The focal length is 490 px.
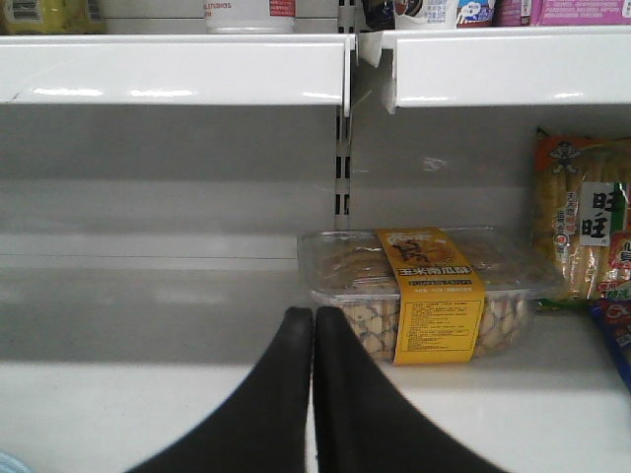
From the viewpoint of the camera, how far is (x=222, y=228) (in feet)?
2.082

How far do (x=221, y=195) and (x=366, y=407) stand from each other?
0.562 meters

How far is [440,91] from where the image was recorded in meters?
0.203

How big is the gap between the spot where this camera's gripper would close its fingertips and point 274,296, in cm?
48.2

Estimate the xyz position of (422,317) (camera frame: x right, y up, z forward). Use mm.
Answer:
(93, -85, 427)

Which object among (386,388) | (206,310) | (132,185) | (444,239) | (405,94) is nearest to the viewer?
(386,388)

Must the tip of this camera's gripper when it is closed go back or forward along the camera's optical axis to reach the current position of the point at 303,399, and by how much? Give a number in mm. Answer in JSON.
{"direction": "back", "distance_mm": 43}

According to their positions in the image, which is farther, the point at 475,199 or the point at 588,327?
the point at 475,199

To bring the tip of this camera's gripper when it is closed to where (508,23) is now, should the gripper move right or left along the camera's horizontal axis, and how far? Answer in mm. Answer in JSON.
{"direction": "right", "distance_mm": 126}

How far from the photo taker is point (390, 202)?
0.613 m

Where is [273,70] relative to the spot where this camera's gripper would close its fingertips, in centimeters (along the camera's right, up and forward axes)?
(-2.0, 10.0, 10.8)

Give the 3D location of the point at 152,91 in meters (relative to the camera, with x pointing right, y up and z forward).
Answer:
(-0.077, 0.061, 0.231)

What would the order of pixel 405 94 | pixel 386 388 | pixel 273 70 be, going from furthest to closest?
pixel 273 70 > pixel 405 94 > pixel 386 388

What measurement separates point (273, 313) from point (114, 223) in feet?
0.817

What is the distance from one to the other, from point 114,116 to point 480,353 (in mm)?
484

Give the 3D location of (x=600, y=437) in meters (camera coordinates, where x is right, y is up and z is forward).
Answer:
(0.223, -0.169, 0.384)

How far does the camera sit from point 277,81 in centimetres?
22.9

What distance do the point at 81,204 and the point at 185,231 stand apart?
0.136 meters

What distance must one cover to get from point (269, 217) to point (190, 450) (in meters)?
0.568

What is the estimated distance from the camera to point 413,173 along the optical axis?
59.7 centimetres

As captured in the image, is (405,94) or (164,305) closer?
(405,94)

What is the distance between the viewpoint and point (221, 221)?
24.85 inches

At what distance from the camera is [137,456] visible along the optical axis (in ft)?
1.226

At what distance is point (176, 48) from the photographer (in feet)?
0.752

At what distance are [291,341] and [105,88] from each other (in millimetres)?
186

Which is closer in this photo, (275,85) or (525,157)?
(275,85)

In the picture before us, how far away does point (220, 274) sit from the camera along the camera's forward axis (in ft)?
2.121
